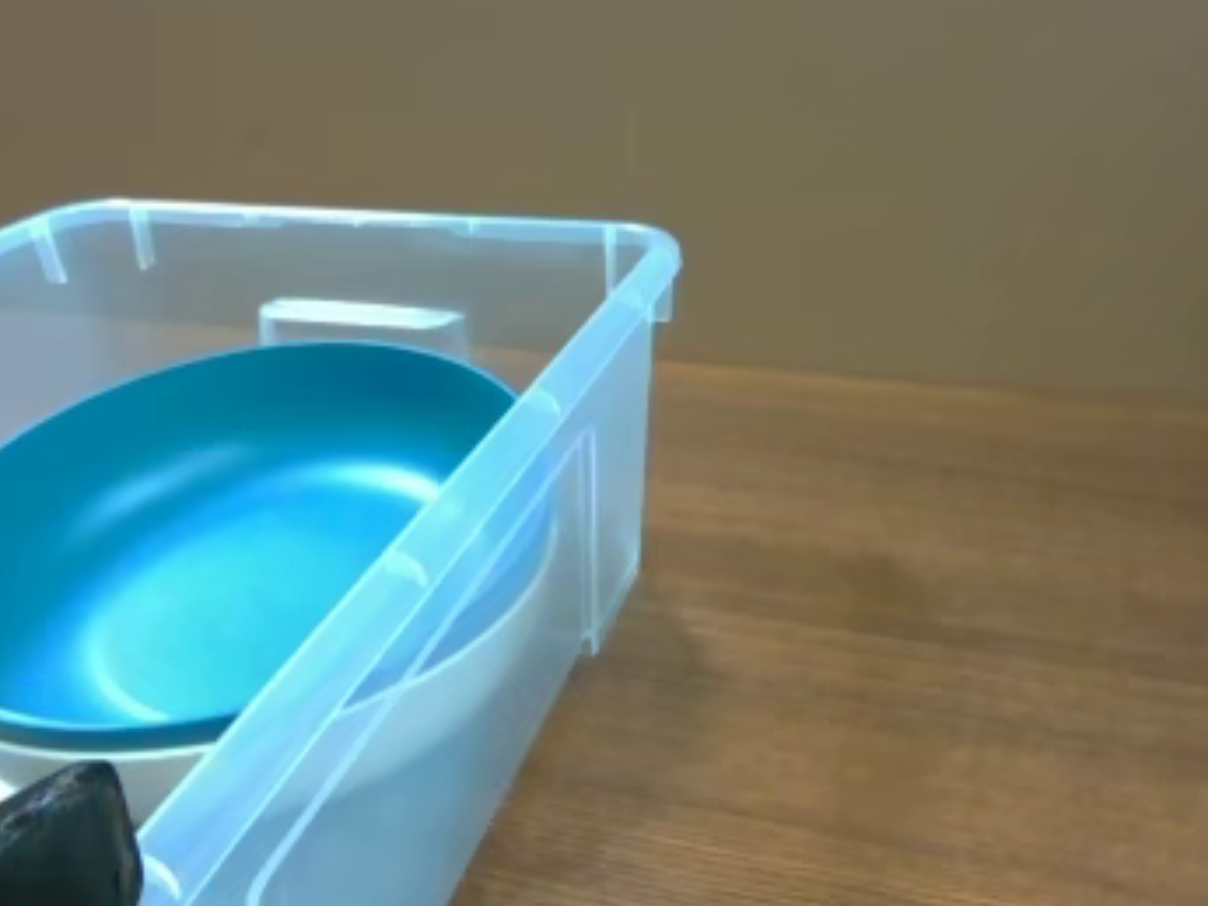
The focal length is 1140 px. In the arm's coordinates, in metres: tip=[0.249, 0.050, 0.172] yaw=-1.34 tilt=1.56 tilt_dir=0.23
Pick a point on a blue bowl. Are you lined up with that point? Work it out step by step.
Blue bowl: pixel (145, 547)
Spot straight below the gripper: below the image
Offset right in the image ~ -0.209 m
Offset up in the image ~ 0.280 m
Image right, in the arm's axes = (cos(yaw), sin(yaw)) = (cos(-1.34), sin(-1.34)) = (0.229, -0.973)
Image up, in the arm's axes = (-sin(yaw), cos(yaw)) = (0.973, 0.229)
Move = offset right * image right + offset up * image up = -0.209 * (0.229, -0.973) + 0.280 * (0.973, 0.229) = (0.225, 0.267) m
New position = tip + move = (0.249, 0.050) + (0.225, 0.267) = (0.474, 0.317) m
Distance to move = sqrt(0.225**2 + 0.267**2) = 0.349 m
Lined up (within 0.02 m)? 0.349 >= 0.02, so no
